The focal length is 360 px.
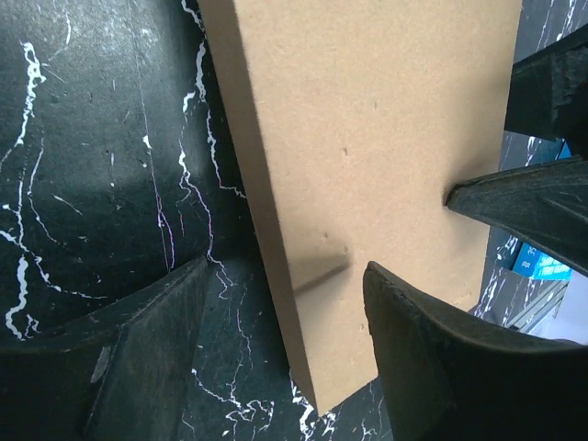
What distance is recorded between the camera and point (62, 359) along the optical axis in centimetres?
5.4

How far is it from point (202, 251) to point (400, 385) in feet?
0.294

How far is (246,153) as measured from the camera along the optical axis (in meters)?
0.125

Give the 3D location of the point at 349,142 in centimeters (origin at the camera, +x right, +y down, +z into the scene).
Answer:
(2.2, -2.9, 12.9)

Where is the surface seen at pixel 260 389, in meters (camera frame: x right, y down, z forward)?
(-0.015, 0.093, 0.201)

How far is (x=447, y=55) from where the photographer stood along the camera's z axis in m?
0.139

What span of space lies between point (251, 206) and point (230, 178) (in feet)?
0.049

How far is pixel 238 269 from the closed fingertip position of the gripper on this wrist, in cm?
2.5

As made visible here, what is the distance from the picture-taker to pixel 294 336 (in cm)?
16.4

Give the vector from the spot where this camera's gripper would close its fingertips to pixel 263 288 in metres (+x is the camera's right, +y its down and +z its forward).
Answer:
(-0.010, 0.013, 0.028)

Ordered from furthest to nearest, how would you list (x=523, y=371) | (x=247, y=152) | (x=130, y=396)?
(x=247, y=152)
(x=130, y=396)
(x=523, y=371)

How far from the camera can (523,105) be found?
203 millimetres

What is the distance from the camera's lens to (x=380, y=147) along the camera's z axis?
13.7 centimetres

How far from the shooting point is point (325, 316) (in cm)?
15.7

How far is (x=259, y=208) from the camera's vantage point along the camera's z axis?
0.444 ft

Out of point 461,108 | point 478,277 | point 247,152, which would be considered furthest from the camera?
point 478,277

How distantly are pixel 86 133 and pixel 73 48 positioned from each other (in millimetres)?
24

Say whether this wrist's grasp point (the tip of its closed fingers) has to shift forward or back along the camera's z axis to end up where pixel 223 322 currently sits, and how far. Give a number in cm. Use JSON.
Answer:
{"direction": "forward", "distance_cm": 1.9}

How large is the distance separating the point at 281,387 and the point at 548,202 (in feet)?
0.549

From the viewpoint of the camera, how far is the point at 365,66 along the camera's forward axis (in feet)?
0.394

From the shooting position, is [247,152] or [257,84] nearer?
[257,84]

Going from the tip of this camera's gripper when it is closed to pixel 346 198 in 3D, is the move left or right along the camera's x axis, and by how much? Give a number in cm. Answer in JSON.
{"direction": "right", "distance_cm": 2.4}

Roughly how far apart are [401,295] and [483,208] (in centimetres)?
8.9

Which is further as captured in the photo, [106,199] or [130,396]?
[106,199]

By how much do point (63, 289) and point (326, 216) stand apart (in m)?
0.095

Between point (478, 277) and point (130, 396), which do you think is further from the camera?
point (478, 277)

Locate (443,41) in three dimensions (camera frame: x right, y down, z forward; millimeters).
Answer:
(59, -69, 136)
